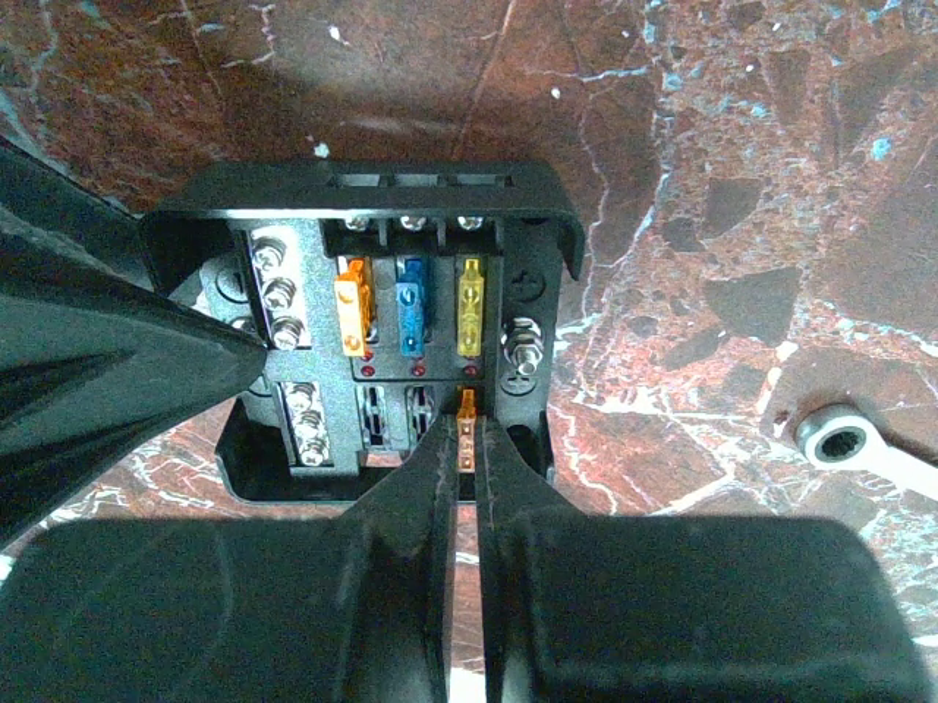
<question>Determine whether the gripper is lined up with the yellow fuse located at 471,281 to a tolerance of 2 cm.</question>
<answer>no</answer>
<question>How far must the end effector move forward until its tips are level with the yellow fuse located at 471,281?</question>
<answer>Still 9 mm.</answer>
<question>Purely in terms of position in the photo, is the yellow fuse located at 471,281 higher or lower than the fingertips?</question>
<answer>The yellow fuse located at 471,281 is higher in the photo.</answer>
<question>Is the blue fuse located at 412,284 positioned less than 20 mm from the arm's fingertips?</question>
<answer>no</answer>
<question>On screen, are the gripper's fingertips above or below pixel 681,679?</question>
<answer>In the frame, the gripper's fingertips are above pixel 681,679.</answer>
